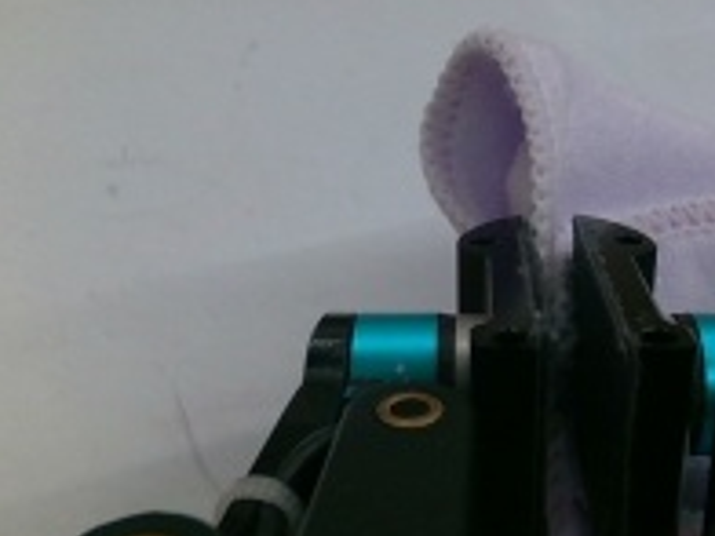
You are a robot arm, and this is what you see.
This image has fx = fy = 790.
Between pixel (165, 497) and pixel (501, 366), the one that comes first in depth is pixel (501, 366).
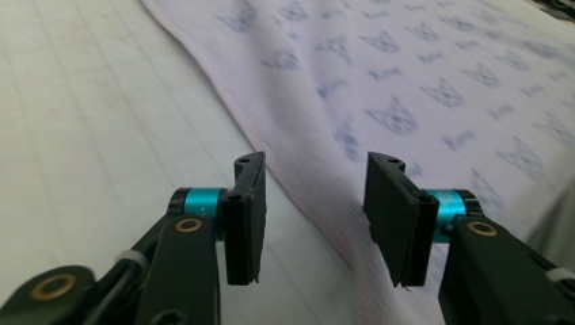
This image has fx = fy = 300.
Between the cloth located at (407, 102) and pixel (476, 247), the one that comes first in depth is pixel (476, 247).
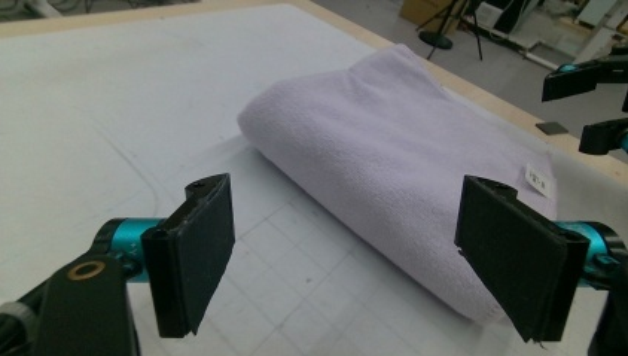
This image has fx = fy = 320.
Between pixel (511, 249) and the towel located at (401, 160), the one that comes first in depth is pixel (511, 249).
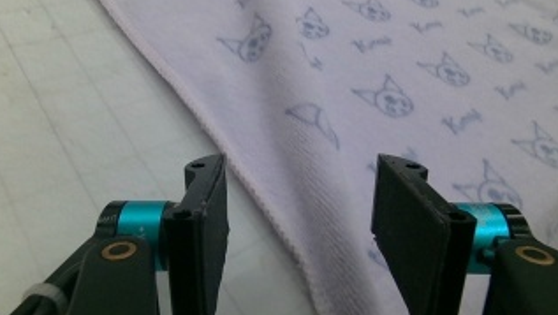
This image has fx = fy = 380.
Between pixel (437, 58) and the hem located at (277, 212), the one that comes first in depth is the hem located at (277, 212).
